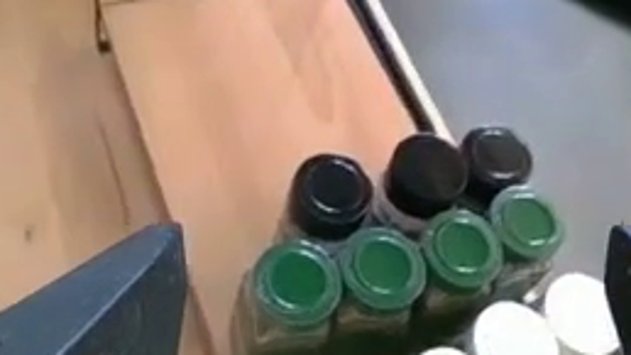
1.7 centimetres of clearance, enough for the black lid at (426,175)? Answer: no
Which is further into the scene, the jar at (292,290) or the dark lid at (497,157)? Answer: the dark lid
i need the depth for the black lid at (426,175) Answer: around 43.4 centimetres
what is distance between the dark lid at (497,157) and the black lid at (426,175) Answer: around 4.9 centimetres
